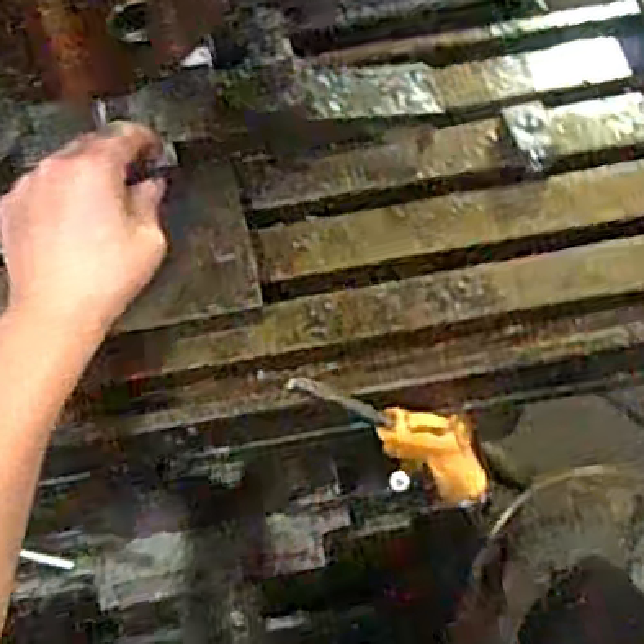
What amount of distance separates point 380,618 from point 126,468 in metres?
0.197

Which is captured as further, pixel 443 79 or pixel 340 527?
pixel 340 527

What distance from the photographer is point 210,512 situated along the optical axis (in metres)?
0.629

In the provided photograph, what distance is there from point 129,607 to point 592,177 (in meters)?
0.399

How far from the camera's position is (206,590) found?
2.059ft

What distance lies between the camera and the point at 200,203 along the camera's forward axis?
1.696ft

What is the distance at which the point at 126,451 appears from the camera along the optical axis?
61.8 cm

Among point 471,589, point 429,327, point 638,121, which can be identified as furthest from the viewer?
point 471,589

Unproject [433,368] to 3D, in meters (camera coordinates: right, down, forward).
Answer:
(0.061, 0.025, 0.522)

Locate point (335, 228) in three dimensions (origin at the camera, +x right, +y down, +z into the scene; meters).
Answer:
(0.008, -0.054, 0.540)

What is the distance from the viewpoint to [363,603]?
25.40 inches

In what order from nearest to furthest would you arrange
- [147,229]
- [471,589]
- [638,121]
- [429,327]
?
[147,229] < [429,327] < [638,121] < [471,589]

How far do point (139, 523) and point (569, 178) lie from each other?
1.140 ft

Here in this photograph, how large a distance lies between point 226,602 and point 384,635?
10.8cm

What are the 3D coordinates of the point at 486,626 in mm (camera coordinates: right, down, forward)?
(107, 199, 636)

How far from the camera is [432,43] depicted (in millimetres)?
589

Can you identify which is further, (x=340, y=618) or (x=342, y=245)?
(x=340, y=618)

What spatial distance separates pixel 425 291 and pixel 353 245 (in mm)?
49

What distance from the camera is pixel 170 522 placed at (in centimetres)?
62.3

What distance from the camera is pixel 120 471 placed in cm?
61.7

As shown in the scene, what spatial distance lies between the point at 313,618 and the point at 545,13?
429 millimetres

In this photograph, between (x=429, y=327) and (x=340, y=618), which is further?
(x=340, y=618)

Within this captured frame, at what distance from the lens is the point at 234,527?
633mm
